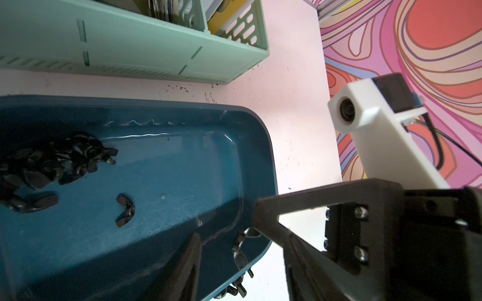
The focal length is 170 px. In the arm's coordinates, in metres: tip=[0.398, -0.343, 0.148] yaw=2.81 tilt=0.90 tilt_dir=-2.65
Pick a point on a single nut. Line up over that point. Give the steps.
Single nut: at (130, 211)
Where the gripper would land: (169, 209)
Gap right in the picture ~ -0.037 m
Gap up in the picture ~ 0.004 m
Picture right, in the arm's axes = (cos(yaw), sin(yaw)) = (cos(2.81), sin(2.81)) = (-0.946, 0.326)
Picture up, in the arm's axes = (-sin(yaw), cos(yaw)) = (-0.326, -0.946)
Move = gap right * picture right + gap up * picture up = -0.037 * (-0.946, 0.326) + 0.004 * (-0.326, -0.946) = (0.034, -0.016) m
Goal = tip + move = (0.398, -0.343) + (0.034, -0.016) = (0.432, -0.359) m
Distance to move = sqrt(0.034**2 + (-0.016)**2) = 0.038 m
Already lined up (within 0.02 m)? 0.038 >= 0.02, so no
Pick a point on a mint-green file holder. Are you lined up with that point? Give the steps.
Mint-green file holder: at (156, 52)
Where the gripper would land: (169, 209)
Gap right in the picture ~ -0.036 m
Gap up in the picture ~ 0.133 m
Picture right, in the arm's axes = (cos(yaw), sin(yaw)) = (cos(2.81), sin(2.81)) = (-0.946, 0.326)
Picture up, in the arm's axes = (-sin(yaw), cos(yaw)) = (-0.326, -0.946)
Move = gap right * picture right + gap up * picture up = -0.036 * (-0.946, 0.326) + 0.133 * (-0.326, -0.946) = (-0.009, -0.138) m
Goal = tip + move = (0.398, -0.343) + (-0.009, -0.138) = (0.389, -0.481) m
Distance to move = sqrt((-0.009)**2 + (-0.138)**2) = 0.138 m
Lined up (within 0.02 m)? 0.138 >= 0.02, so no
